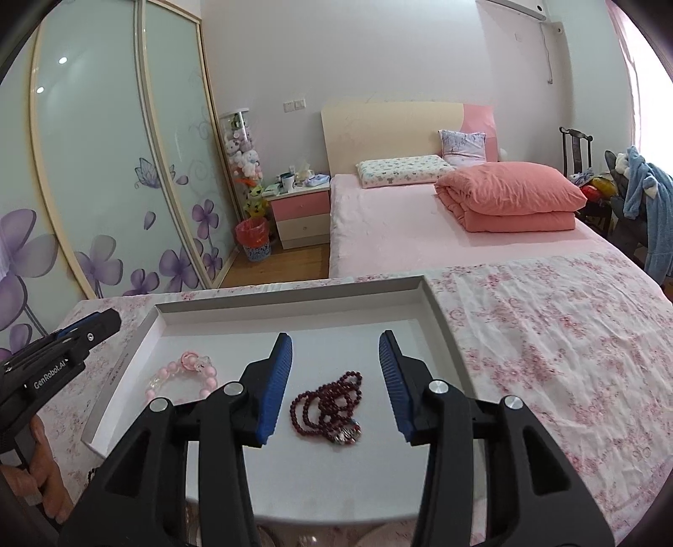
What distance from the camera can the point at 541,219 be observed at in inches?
34.29

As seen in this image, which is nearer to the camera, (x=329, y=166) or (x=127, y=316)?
(x=127, y=316)

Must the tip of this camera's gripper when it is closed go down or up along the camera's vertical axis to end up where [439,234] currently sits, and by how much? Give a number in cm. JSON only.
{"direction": "up", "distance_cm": 19.9}

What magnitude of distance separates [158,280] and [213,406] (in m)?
1.435

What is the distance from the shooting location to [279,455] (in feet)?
0.492

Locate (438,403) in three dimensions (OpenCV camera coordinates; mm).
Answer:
(31, 39, 67)

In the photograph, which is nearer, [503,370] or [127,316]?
[503,370]

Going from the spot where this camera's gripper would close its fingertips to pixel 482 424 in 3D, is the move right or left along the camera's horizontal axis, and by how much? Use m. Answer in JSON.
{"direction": "right", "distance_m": 0.043}

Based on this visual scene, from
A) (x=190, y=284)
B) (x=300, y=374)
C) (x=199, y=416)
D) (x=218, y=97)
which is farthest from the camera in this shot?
(x=218, y=97)

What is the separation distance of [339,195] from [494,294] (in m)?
1.442

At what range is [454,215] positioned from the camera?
45.45 inches

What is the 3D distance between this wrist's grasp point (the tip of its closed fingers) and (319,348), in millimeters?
111

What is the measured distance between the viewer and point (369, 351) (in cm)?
22.3

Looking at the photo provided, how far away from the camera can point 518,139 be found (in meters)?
1.782

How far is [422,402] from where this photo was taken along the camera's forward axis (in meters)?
0.070

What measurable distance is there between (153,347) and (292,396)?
0.653 ft

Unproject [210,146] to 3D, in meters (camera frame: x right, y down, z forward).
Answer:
(-1.002, -1.012, 1.718)

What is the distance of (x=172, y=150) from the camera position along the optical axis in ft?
4.099

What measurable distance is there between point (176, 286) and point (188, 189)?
0.649 meters

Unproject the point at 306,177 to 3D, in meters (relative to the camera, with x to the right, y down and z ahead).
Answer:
(-0.233, -0.750, 1.931)

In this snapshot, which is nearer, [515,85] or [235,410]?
[235,410]

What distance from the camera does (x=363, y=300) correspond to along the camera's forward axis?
0.263m

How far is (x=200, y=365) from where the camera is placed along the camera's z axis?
0.218m

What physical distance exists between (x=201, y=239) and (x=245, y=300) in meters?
1.582

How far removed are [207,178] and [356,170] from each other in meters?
1.163

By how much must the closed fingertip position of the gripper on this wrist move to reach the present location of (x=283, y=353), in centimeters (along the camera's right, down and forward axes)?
(-2.3, -0.3, -2.6)

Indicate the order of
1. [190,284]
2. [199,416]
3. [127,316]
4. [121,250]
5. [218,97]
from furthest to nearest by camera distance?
1. [218,97]
2. [190,284]
3. [121,250]
4. [127,316]
5. [199,416]
